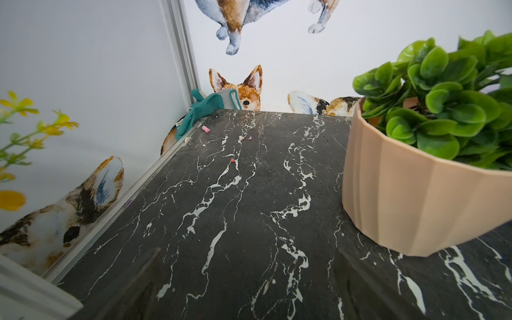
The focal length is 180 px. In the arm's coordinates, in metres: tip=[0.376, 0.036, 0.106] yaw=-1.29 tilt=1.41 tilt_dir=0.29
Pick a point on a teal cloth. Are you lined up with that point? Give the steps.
Teal cloth: at (207, 104)
Spot straight below the gripper: (255, 319)
Gap right in the image ≈ -0.116 m
Gap up in the image ≈ 0.406 m
Image right, in the arm's axes = (cos(yaw), sin(yaw)) = (cos(-1.29), sin(-1.29)) = (0.277, -0.961)
Image up, in the arm's axes = (-sin(yaw), cos(yaw)) = (0.961, 0.277)
Move = gap right · image right + gap up · image up = -0.116 · (0.277, -0.961) + 0.406 · (0.961, 0.277) = (0.358, 0.224) m
Goal = tip + move = (0.376, 0.036) + (0.358, 0.224) = (0.734, 0.260) m
Length of the move = √(0.358² + 0.224²) = 0.422 m
Lined up (within 0.02 m)? 0.422 ≥ 0.02, so no
